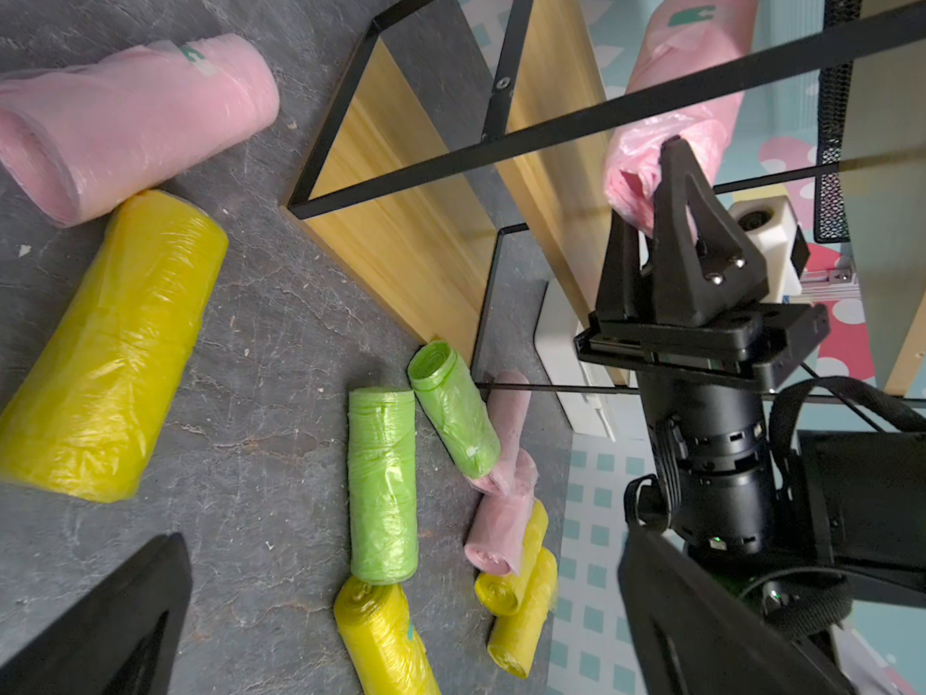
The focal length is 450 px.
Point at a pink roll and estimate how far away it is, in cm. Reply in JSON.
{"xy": [93, 130], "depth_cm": 19.1}
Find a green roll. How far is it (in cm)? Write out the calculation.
Location: (381, 409)
Edges: (349, 487), (416, 485)
Size in pixels = √((416 − 349)² + (487 − 485)²) = 67 px
Physical size ≈ 5.1 cm
Depth = focal length × physical size / size in pixels = 450 × 5.1 / 67 = 34.3 cm
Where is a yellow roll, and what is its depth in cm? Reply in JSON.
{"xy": [71, 436], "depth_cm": 18.2}
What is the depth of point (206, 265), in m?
0.232
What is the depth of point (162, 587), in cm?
9.2
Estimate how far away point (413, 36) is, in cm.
47.9
